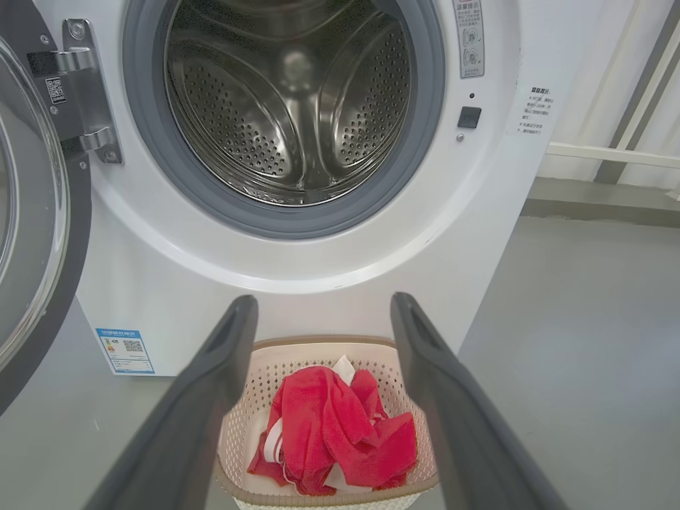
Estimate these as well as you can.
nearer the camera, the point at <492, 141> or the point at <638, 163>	The point at <492, 141>.
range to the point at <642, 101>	1.338 metres.
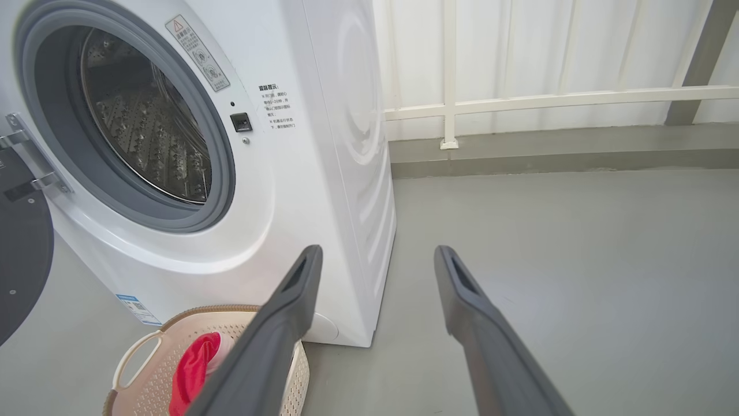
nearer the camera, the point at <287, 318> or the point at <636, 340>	The point at <287, 318>.
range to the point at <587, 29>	0.984 metres.
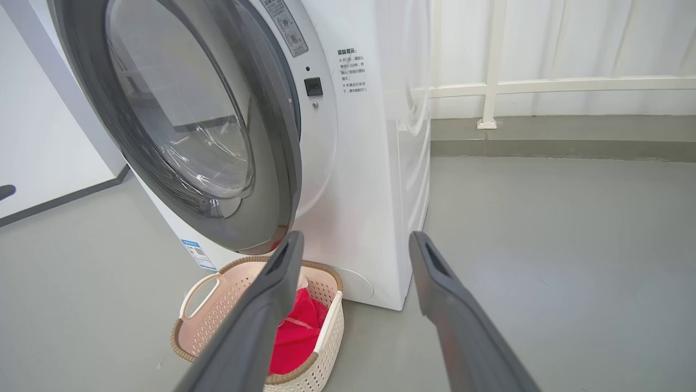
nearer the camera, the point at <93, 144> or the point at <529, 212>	The point at <529, 212>.
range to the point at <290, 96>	0.383 metres.
